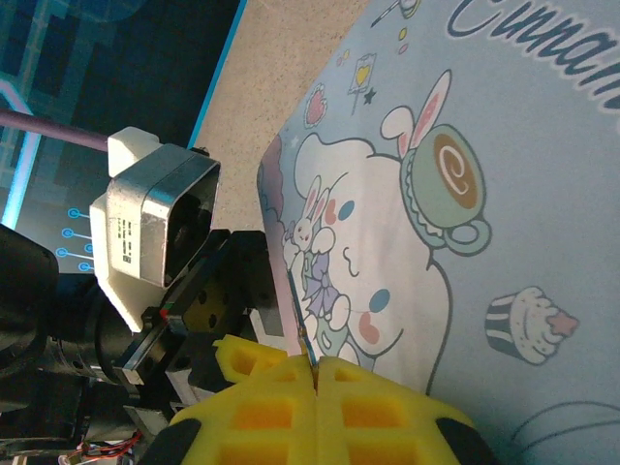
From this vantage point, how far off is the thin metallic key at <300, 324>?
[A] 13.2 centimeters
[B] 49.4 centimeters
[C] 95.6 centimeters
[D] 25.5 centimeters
[A] 13.2 centimeters
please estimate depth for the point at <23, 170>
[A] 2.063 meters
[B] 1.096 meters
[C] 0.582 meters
[C] 0.582 meters
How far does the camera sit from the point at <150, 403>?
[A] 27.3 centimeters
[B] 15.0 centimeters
[B] 15.0 centimeters
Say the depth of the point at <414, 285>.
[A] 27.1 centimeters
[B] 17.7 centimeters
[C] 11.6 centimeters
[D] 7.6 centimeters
[C] 11.6 centimeters
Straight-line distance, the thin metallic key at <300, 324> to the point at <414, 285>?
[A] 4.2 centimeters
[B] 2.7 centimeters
[A] 4.2 centimeters
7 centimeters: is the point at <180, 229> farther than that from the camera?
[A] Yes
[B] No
[A] Yes
